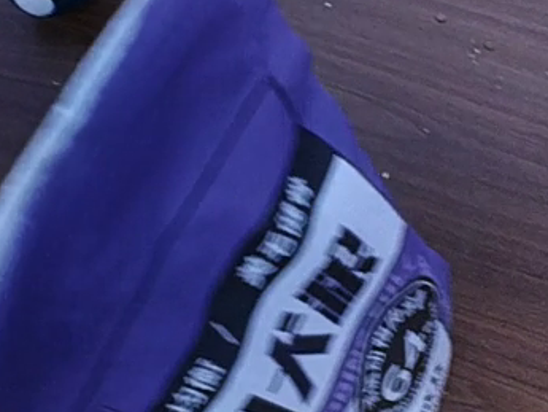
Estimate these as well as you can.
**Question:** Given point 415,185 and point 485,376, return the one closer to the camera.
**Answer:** point 485,376

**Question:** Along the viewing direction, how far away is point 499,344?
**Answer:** about 14.1 inches

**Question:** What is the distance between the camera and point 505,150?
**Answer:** about 16.3 inches

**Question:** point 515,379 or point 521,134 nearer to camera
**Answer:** point 515,379

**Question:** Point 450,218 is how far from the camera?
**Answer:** about 15.6 inches

